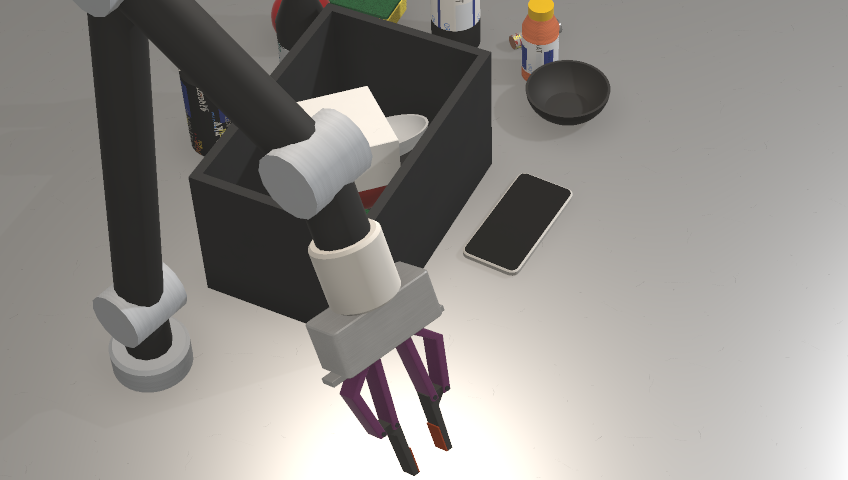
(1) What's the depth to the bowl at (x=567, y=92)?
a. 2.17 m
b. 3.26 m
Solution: a
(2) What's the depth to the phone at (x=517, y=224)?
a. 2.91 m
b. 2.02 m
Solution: b
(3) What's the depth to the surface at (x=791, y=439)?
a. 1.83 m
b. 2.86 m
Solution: a
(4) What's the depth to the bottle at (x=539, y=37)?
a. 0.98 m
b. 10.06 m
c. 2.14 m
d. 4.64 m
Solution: c
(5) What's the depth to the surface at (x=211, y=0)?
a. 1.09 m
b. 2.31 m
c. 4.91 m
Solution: b
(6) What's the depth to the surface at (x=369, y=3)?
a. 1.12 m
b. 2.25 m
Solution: b
